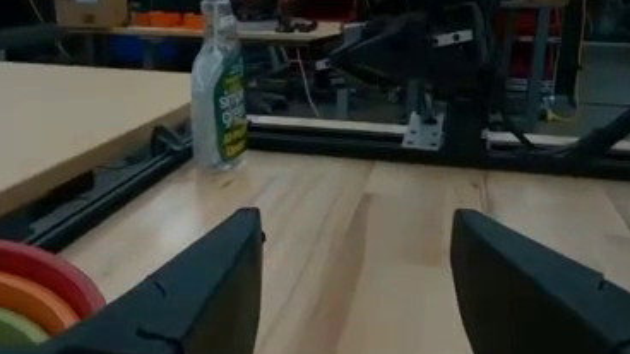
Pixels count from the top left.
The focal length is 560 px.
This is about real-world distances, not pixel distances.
Q1. Please give distance of the point at (x=106, y=151) from the point at (x=98, y=88).
A1. 0.344 m

Q2. What's nearer the camera in this picture, the point at (x=278, y=281) or the point at (x=245, y=84)?
A2. The point at (x=278, y=281)

Q3. Checking: how far is the point at (x=98, y=88) from my camera right now?
A3. 1.020 m

Q4. What's the distance from my viewpoint to the point at (x=334, y=5)?
A4. 3.625 m

Q5. The point at (x=326, y=17) is how far from the camera?
A5. 3.649 m

